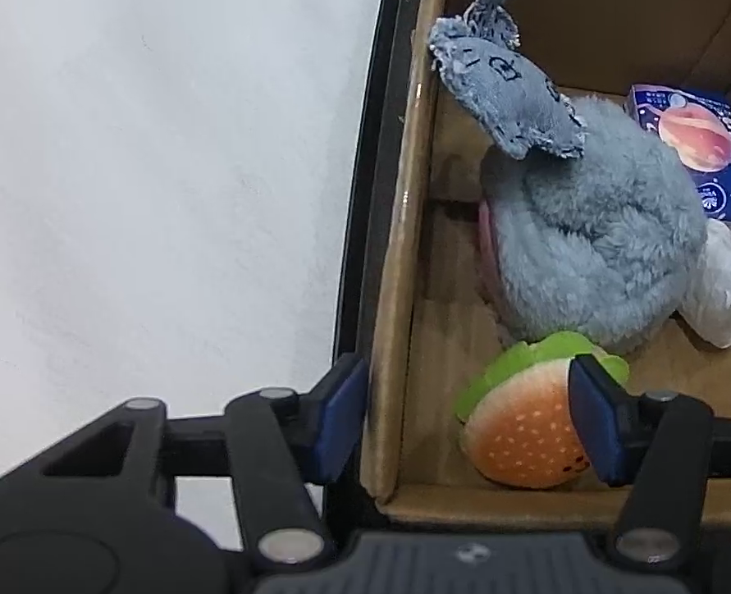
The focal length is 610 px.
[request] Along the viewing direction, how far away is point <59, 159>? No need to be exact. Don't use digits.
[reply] Two hundred ninety-one millimetres.
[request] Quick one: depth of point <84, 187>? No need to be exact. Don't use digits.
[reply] Two hundred eighty-three millimetres.
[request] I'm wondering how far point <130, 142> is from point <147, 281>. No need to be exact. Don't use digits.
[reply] Seventy-eight millimetres.
